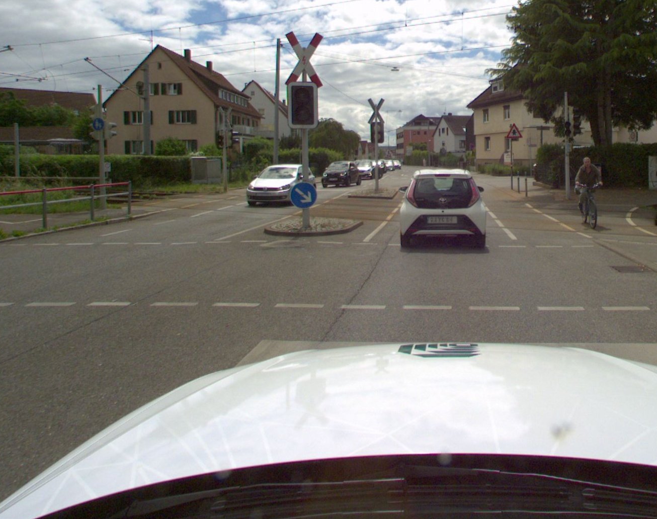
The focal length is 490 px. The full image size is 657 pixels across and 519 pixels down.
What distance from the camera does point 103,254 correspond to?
970 centimetres

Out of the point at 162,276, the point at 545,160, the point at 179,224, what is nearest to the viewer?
the point at 162,276

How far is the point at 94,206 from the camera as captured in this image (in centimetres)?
1786

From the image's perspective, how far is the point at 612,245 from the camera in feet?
26.8

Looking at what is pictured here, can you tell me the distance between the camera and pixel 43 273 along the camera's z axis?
8355 millimetres

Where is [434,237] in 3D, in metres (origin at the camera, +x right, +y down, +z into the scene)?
(1.92, -0.37, 8.74)

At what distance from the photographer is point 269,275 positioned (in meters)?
7.20

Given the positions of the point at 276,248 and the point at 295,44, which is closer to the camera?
the point at 276,248

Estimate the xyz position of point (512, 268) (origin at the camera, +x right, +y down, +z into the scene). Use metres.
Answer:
(2.70, 0.17, 6.94)

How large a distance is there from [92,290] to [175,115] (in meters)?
47.3

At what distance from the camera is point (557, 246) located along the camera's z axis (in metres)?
8.69

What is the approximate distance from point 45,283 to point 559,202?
14.8 m

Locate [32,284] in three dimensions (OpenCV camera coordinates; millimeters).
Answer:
(-3705, 219, 7482)

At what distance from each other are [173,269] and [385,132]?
55.0ft

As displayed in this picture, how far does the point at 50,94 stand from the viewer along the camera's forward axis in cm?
7613

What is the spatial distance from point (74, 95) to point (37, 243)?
252 feet

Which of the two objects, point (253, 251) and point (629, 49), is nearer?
point (253, 251)

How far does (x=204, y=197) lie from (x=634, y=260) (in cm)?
1943

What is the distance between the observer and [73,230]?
1375 cm

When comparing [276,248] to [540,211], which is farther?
[540,211]

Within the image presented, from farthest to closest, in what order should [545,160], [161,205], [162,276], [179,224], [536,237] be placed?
[545,160], [161,205], [179,224], [536,237], [162,276]

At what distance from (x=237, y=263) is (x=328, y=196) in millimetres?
14326

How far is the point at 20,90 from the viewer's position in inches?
2929
